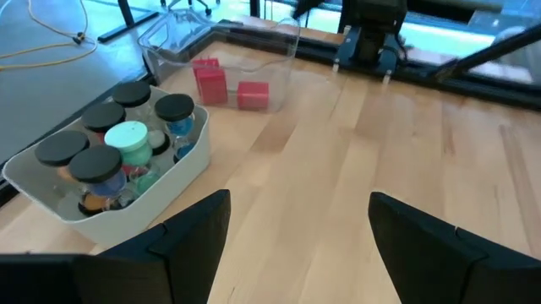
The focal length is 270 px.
end effector tip to the white tray at pixel (177, 181) distance - 269 millimeters
TCP move to the red blocks at pixel (210, 80) (L/R, U/D, F/B) - left by 117 millimeters, up by 16 millimeters, forward by 376 millimeters
